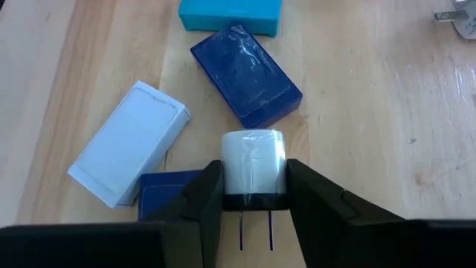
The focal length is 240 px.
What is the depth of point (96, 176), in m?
0.121
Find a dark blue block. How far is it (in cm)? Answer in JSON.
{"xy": [247, 74], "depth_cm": 12.9}
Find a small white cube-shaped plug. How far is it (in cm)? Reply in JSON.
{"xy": [253, 164], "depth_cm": 9.7}
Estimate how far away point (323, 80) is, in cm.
14.1
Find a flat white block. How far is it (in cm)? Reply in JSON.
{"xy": [128, 152], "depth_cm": 12.4}
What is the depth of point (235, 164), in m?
0.099
